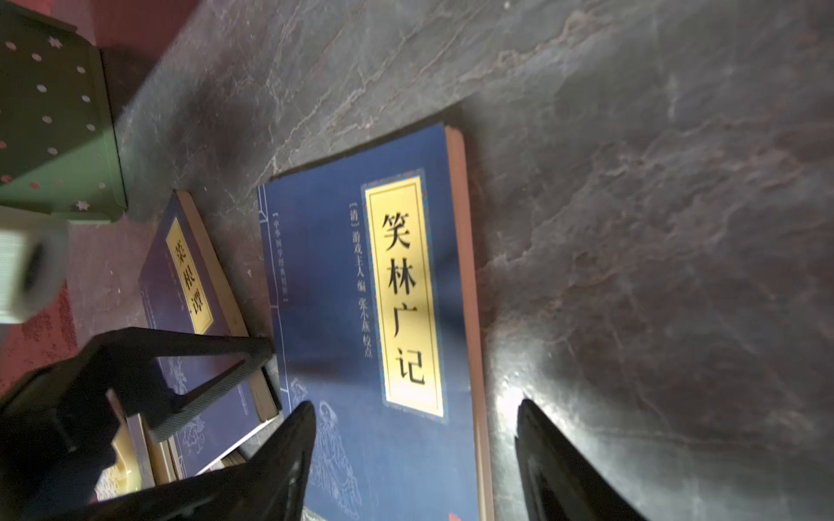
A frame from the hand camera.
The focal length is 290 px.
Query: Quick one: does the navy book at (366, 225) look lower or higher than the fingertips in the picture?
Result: higher
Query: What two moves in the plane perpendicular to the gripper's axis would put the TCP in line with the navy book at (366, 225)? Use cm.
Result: 1.9 cm to the left / 3.8 cm up
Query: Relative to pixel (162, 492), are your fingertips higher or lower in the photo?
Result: higher
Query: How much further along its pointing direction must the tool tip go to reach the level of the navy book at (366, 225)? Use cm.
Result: 6.4 cm
